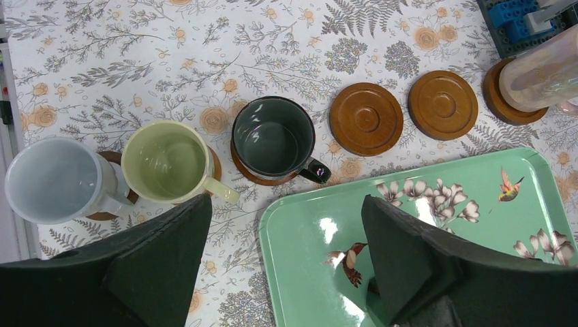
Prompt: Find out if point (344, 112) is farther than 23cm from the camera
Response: yes

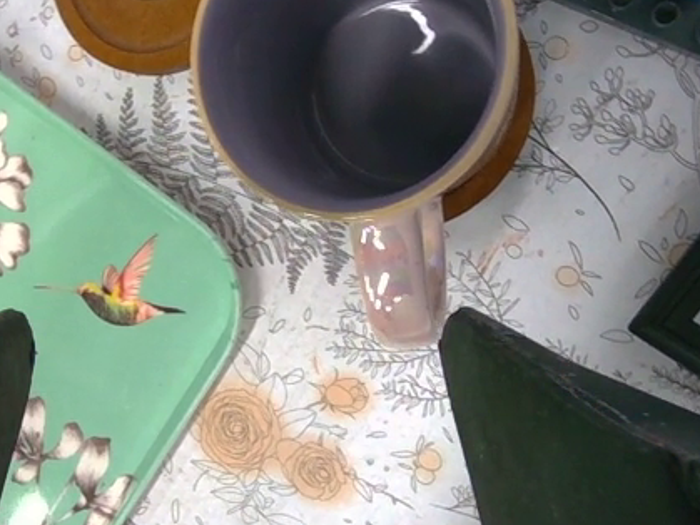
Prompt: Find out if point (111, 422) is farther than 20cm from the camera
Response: yes

